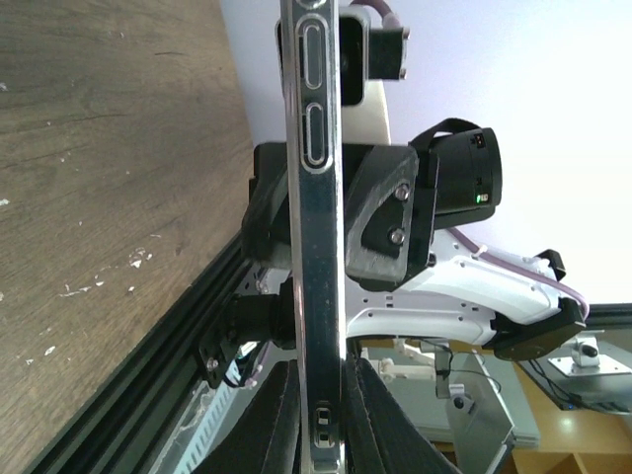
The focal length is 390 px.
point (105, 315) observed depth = 321 mm
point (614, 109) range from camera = 619 mm
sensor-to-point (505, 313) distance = 424 mm
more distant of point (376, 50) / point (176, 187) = Point (176, 187)
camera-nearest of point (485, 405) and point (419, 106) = Point (419, 106)
